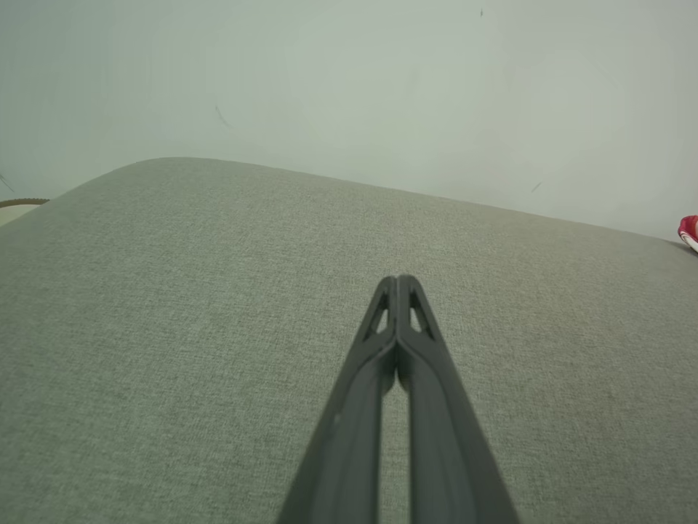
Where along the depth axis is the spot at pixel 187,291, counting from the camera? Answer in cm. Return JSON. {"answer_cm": 24.8}
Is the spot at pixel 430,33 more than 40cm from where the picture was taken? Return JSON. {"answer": true}
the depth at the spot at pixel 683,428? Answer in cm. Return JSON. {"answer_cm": 18.9}
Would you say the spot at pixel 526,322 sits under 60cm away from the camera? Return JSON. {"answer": true}
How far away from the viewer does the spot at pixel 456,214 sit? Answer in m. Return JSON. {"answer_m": 0.415}
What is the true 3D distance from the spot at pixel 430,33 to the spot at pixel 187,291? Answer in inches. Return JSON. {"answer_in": 20.1}
